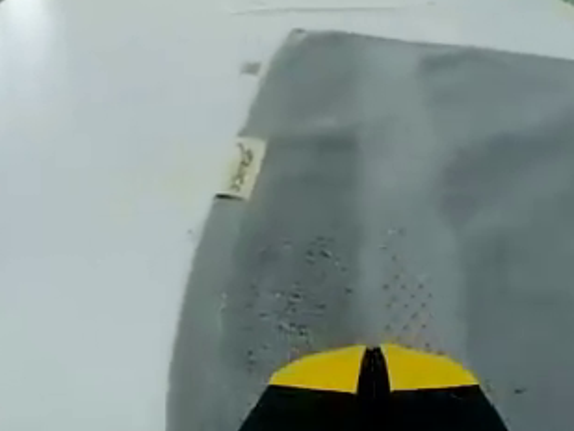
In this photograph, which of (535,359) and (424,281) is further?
(424,281)

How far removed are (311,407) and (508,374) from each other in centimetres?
7.2

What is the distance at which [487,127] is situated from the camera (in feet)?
0.638

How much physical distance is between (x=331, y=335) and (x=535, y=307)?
0.247 feet

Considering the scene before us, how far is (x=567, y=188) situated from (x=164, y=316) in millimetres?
194

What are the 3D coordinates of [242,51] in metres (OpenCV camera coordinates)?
(-0.040, -0.126, 0.290)

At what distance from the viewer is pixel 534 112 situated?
0.687 feet

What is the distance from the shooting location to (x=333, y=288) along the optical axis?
140mm

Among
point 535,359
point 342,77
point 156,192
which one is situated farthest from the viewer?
point 342,77

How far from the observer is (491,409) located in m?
0.068

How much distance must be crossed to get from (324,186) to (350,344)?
7.5 cm

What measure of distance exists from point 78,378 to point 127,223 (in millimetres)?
74

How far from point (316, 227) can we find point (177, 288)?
6.1cm

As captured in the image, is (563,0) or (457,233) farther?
(563,0)

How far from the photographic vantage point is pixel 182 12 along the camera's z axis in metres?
0.364

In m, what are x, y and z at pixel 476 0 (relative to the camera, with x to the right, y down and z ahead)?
(0.247, -0.293, 0.433)

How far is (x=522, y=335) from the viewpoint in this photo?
0.115 metres

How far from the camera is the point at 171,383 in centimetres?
12.2

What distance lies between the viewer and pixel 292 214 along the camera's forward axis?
0.545 feet

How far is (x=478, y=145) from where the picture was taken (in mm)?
182

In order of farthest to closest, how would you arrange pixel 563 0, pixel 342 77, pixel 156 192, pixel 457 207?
1. pixel 563 0
2. pixel 342 77
3. pixel 156 192
4. pixel 457 207

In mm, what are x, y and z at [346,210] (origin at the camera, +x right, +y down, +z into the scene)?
(25, -2, 163)

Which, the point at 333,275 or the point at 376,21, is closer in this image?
the point at 333,275
